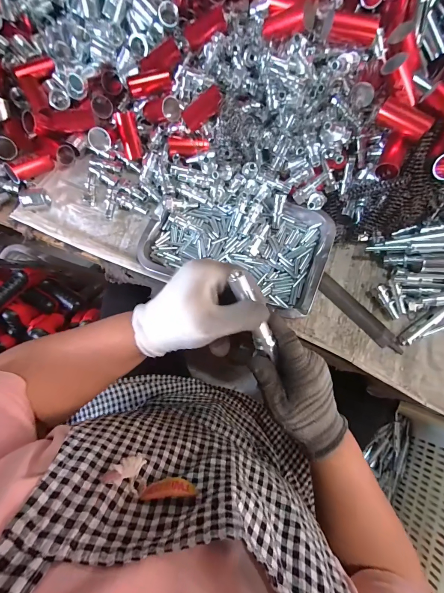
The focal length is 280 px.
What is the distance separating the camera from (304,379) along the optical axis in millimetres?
266

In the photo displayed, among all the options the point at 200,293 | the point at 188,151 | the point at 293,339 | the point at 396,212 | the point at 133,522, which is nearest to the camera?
the point at 133,522

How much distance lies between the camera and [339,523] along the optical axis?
11.25 inches

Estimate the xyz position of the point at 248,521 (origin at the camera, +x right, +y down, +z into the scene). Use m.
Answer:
(0.019, 0.161, 0.202)

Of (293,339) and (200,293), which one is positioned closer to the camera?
(200,293)

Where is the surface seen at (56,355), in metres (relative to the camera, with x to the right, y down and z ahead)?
(-0.167, 0.060, 0.290)

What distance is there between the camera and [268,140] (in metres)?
0.407

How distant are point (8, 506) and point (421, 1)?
0.696m

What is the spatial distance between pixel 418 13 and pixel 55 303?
79.2 centimetres

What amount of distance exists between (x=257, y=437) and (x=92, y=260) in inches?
14.95

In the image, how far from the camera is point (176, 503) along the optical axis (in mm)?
208

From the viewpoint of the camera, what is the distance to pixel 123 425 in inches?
10.70

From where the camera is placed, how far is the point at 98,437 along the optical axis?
0.243 meters

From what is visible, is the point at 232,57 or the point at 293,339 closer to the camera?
the point at 293,339

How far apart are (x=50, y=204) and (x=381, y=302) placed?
20.74 inches

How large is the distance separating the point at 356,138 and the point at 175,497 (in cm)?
47.6

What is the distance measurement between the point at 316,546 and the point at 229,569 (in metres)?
0.087

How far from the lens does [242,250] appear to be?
418 mm

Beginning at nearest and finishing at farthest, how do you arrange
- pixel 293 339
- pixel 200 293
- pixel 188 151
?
pixel 200 293
pixel 293 339
pixel 188 151

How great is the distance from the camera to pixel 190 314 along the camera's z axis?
9.57 inches

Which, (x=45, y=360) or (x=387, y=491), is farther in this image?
(x=387, y=491)

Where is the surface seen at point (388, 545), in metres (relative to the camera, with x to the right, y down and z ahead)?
(0.162, 0.242, 0.270)

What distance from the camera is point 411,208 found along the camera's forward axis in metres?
0.362
